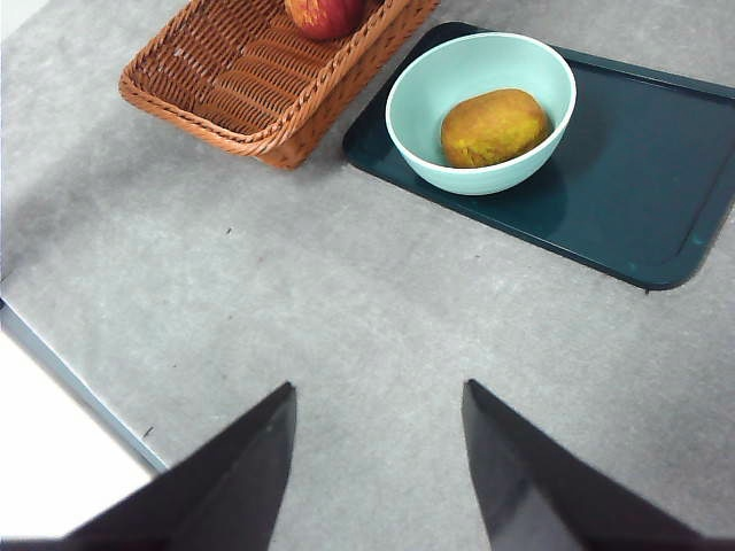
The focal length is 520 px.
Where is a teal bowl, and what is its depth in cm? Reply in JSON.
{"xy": [479, 54], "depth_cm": 37.0}
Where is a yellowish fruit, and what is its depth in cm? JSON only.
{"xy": [494, 127], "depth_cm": 33.6}
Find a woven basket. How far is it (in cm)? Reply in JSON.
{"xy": [230, 82], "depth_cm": 48.7}
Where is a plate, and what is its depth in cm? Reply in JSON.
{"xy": [655, 171], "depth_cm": 34.2}
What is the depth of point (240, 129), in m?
0.454
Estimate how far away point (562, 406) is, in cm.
29.2
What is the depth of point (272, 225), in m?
0.405
